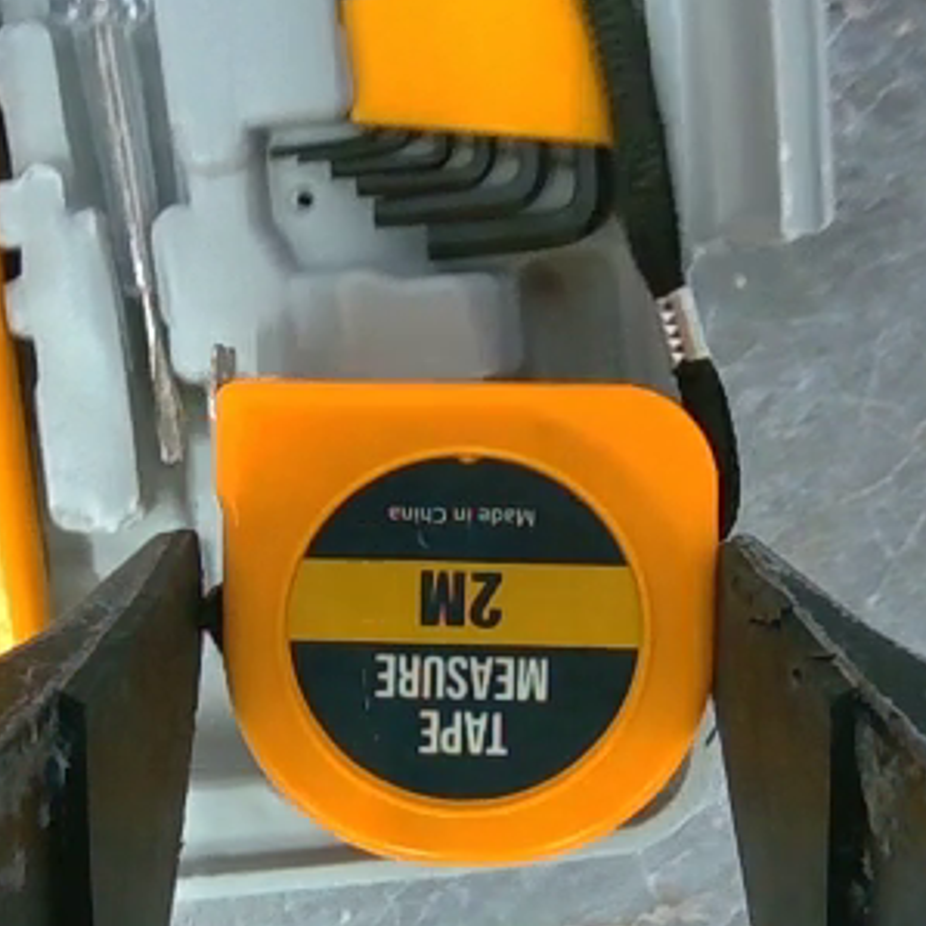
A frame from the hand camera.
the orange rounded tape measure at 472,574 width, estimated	5cm
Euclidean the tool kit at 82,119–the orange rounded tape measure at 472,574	8cm
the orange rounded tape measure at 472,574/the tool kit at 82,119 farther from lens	The tool kit
